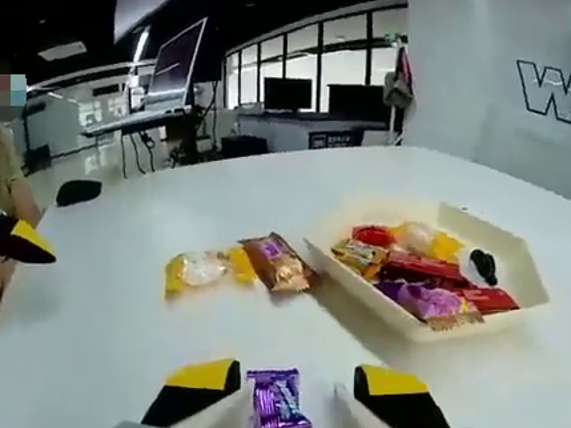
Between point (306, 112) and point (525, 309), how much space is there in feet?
9.607

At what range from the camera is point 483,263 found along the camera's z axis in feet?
0.657

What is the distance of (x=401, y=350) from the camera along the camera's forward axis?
147mm

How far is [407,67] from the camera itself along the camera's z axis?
2.102m

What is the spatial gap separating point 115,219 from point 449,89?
8.346ft

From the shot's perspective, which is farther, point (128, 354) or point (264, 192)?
point (264, 192)

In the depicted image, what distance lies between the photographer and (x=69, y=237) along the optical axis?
28.0 centimetres

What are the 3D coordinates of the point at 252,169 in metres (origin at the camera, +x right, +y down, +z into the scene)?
(-0.066, -0.090, 0.556)

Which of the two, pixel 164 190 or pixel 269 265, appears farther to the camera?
pixel 164 190

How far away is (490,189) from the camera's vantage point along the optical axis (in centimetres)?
51.4

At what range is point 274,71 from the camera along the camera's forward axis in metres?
4.474

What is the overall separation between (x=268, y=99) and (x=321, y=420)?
2818mm

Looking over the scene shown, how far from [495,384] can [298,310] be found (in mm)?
145

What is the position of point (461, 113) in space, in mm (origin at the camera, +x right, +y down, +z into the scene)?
(1474, -888, 1937)

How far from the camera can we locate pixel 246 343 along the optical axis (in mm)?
156

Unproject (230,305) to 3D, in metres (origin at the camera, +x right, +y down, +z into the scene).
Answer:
(-0.039, 0.064, 0.189)

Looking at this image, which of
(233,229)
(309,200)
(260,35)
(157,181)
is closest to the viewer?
(233,229)

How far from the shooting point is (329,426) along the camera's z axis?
10.5cm

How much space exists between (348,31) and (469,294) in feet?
13.175

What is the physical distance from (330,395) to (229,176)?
43.6 centimetres

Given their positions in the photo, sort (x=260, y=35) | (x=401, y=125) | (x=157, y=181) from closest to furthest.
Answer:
(x=157, y=181), (x=401, y=125), (x=260, y=35)

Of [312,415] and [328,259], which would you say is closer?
[312,415]

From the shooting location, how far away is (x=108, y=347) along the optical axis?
141 mm
